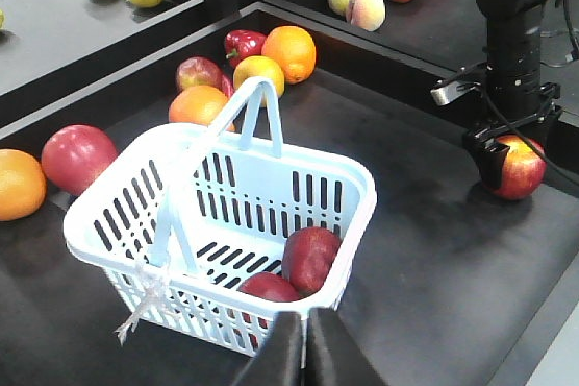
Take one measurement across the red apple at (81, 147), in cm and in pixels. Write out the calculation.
Actual size ~ 9.3 cm
Opposite edges: (51, 180), (100, 129)
Apparent size = sqrt((100 - 51)**2 + (180 - 129)**2) = 71 px
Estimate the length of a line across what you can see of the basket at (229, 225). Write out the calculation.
Actual size ~ 26.6 cm
Opposite edges: (117, 290), (347, 158)
Apparent size = sqrt((347 - 117)**2 + (290 - 158)**2) = 265 px
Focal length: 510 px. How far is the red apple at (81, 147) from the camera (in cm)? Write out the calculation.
Depth = focal length * actual size / apparent size = 510 * 9.3 / 71 = 66.8 cm
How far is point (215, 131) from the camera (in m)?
0.412
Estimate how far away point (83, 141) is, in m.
0.676
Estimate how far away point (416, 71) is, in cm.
80.6
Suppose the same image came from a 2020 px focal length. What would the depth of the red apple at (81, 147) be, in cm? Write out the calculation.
Depth = focal length * actual size / apparent size = 2020 * 9.3 / 71 = 264.6 cm
